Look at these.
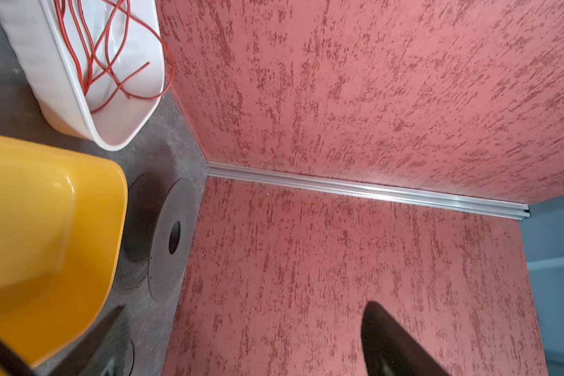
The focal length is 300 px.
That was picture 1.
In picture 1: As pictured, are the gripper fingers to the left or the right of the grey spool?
right
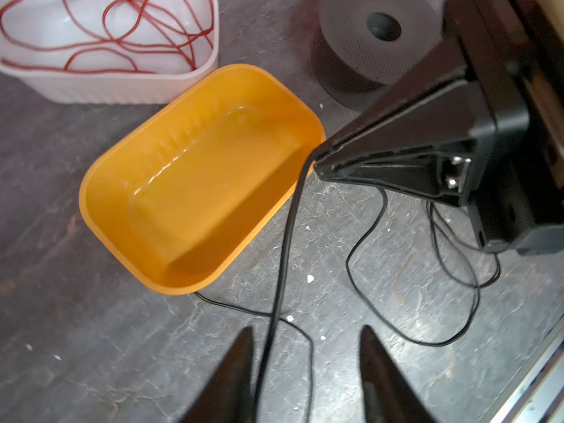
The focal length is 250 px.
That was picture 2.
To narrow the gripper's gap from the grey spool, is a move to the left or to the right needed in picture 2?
right
